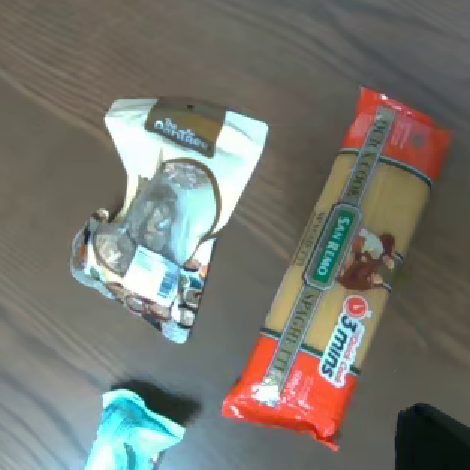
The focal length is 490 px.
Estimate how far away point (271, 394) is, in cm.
39.3
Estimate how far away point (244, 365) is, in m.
0.43
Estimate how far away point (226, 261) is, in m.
0.45
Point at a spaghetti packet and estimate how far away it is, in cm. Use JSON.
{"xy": [292, 389], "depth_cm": 39.0}
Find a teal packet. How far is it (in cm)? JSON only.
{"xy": [136, 434], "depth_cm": 37.8}
